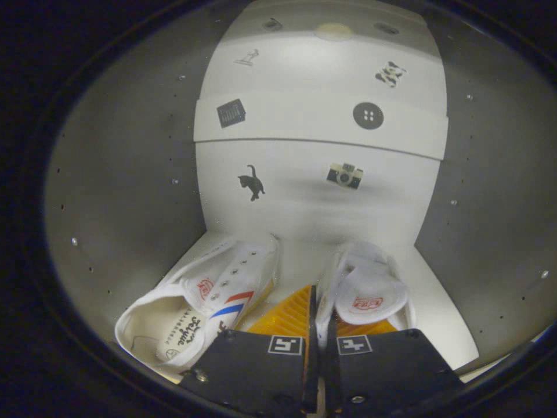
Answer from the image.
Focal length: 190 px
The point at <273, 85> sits 0.18 m from the camera.
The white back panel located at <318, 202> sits 0.24 m from the camera.
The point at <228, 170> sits 0.24 m from the camera.
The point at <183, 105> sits 0.17 m from the camera.
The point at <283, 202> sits 0.25 m from the camera.
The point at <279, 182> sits 0.24 m from the camera.
